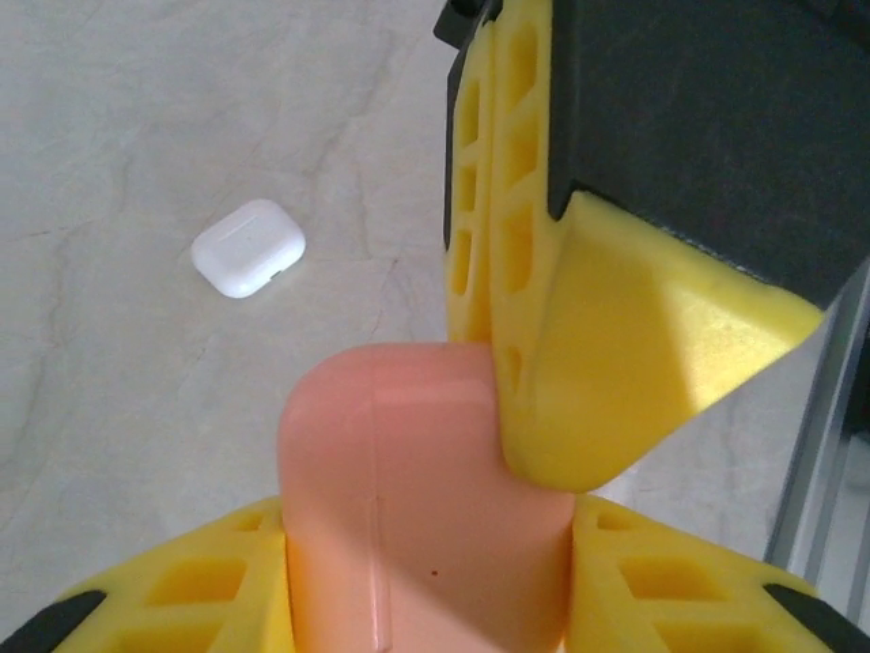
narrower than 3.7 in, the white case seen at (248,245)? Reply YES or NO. YES.
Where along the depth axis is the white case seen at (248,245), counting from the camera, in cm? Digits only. 29.5
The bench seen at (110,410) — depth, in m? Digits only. 0.269
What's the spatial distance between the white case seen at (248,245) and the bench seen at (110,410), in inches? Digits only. 4.3
